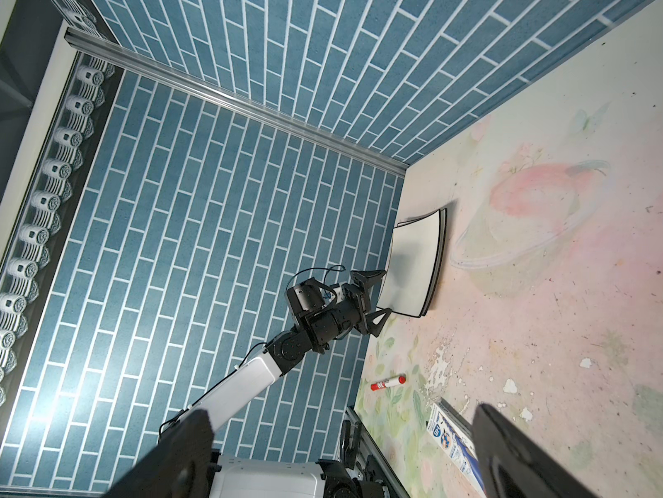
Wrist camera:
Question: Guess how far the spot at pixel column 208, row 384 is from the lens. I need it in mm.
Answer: about 767 millimeters

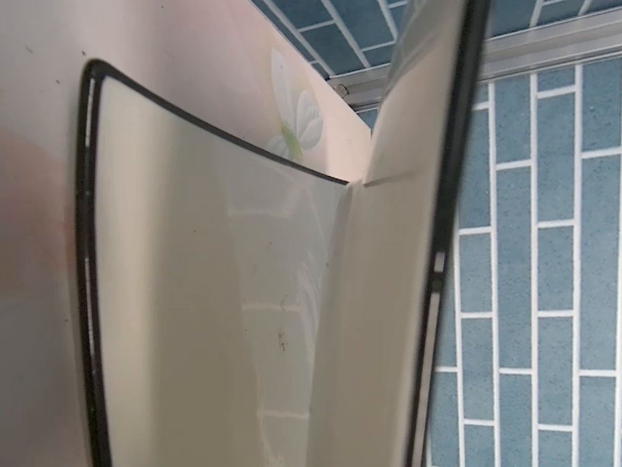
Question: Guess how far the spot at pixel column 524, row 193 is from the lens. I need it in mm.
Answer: about 449 millimeters

